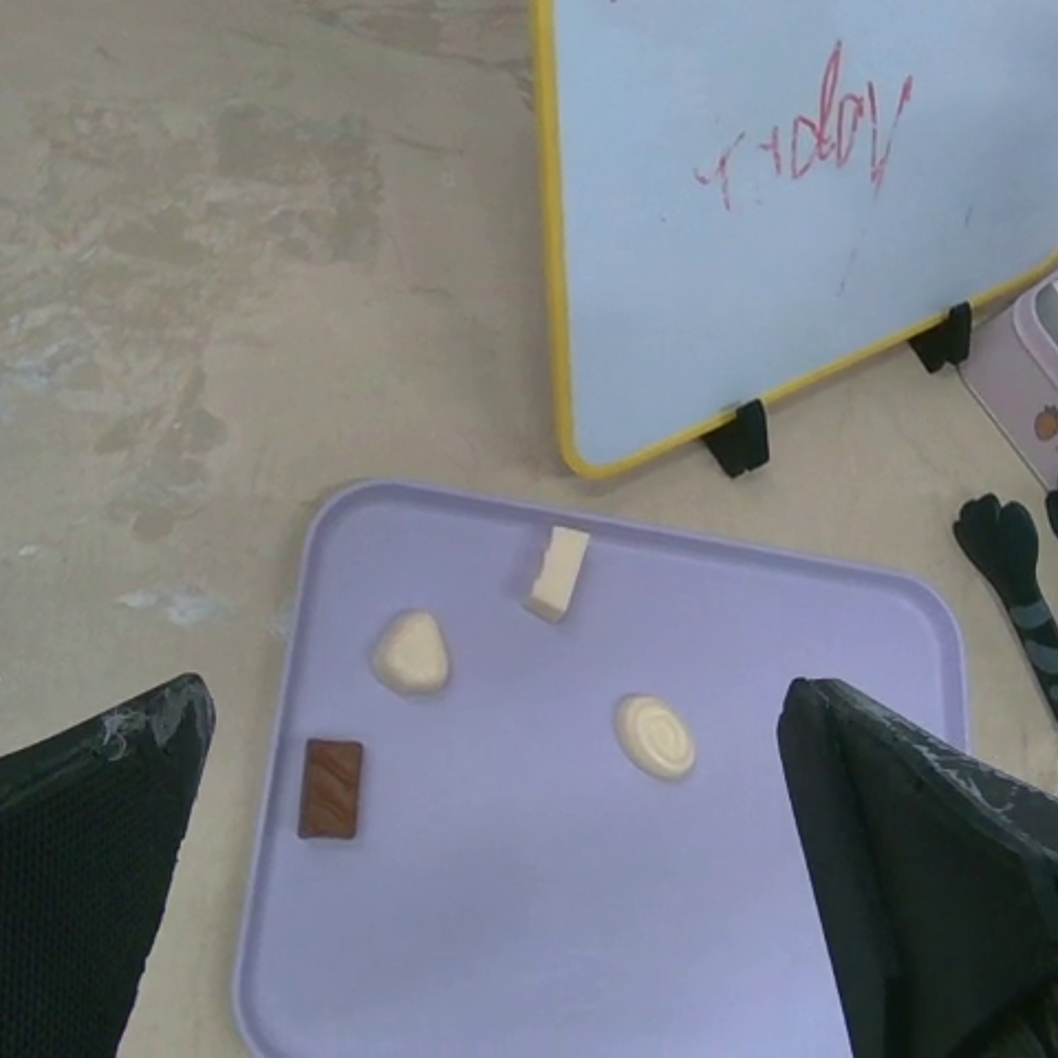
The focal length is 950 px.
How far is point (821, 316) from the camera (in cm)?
43.2
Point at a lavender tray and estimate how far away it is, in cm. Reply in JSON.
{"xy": [560, 909], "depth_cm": 36.5}
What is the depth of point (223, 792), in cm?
34.2
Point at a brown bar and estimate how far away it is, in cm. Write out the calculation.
Location: (333, 759)
Endpoints: (326, 836), (335, 741)
Apparent span = √((335 − 326)² + (836 − 741)²) = 95 px
Physical span ≈ 3.3 cm
Depth = focal length × physical span ÷ apparent span = 950 × 3.3 ÷ 95 = 33.0 cm
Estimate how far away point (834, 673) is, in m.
0.43
